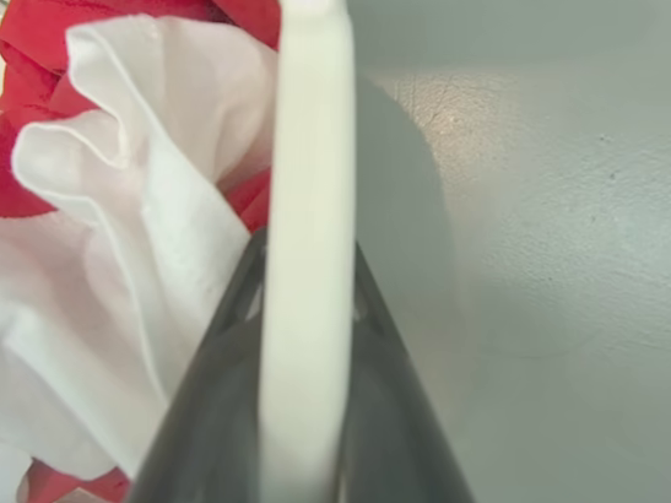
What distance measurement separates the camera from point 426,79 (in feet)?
0.752

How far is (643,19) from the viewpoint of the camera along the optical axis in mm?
220

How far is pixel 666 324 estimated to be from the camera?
216 mm

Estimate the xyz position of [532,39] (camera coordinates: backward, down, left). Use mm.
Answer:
(-229, -82, -76)

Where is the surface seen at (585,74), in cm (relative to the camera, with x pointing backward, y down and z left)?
(-22.4, -6.7, -9.4)

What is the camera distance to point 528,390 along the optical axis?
8.82 inches

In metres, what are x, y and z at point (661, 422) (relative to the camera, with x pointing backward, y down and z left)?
(-0.215, 0.060, -0.115)

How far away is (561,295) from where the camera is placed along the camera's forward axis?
22.3 cm

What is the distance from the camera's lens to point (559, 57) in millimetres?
227

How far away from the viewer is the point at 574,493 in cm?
22.1

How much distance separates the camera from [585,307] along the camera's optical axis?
0.222 m

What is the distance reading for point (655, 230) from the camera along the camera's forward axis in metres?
0.218
